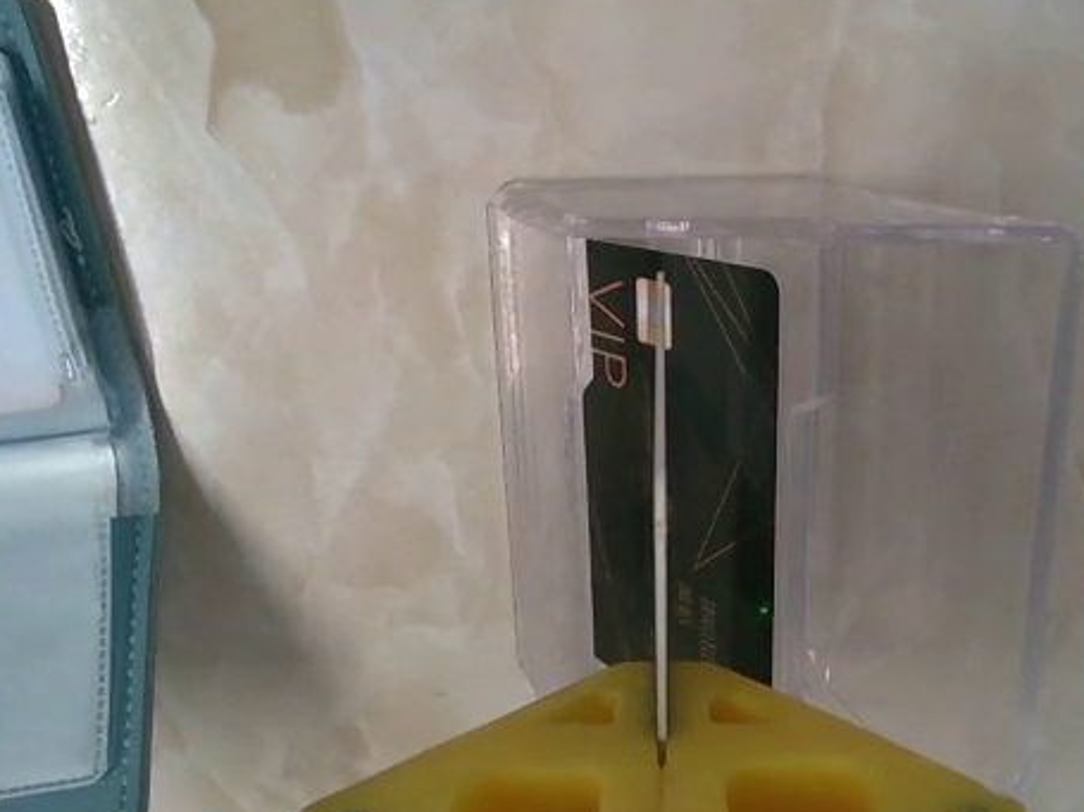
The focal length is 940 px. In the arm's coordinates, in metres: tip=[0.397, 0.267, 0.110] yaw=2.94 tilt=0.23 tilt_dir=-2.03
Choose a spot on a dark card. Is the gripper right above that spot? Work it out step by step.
Dark card: at (727, 470)
Going straight down, the gripper lands at: (643, 515)
Offset right in the image: about 0.012 m
Offset up in the image: about 0.008 m
Image right, in the arm's axes = (cos(yaw), sin(yaw)) = (cos(2.94), sin(2.94)) = (-0.980, 0.200)
Image up, in the arm's axes = (-sin(yaw), cos(yaw)) = (-0.200, -0.980)
Move = offset right * image right + offset up * image up = 0.012 * (-0.980, 0.200) + 0.008 * (-0.200, -0.980) = (-0.013, -0.005) m
Target = tip + move = (0.397, 0.267) + (-0.013, -0.005) = (0.384, 0.262) m
Length of the move = sqrt((-0.013)^2 + (-0.005)^2) = 0.014 m
Lined up (within 0.02 m)? 0.014 < 0.02, so yes
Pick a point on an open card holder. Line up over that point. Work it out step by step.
Open card holder: at (17, 494)
Going straight down, the gripper lands at: (643, 515)
Offset right in the image: about -0.116 m
Offset up in the image: about -0.010 m (measured parallel to the ground, though from here the point appears above the landing spot)
Image right, in the arm's axes = (cos(yaw), sin(yaw)) = (cos(2.94), sin(2.94)) = (-0.980, 0.200)
Image up, in the arm's axes = (-sin(yaw), cos(yaw)) = (-0.200, -0.980)
Move = offset right * image right + offset up * image up = -0.116 * (-0.980, 0.200) + (-0.010) * (-0.200, -0.980) = (0.116, -0.013) m
Target = tip + move = (0.397, 0.267) + (0.116, -0.013) = (0.513, 0.254) m
Length of the move = sqrt(0.116^2 + (-0.013)^2) = 0.117 m
Lined up to begin with (within 0.02 m)? 0.117 >= 0.02, so no
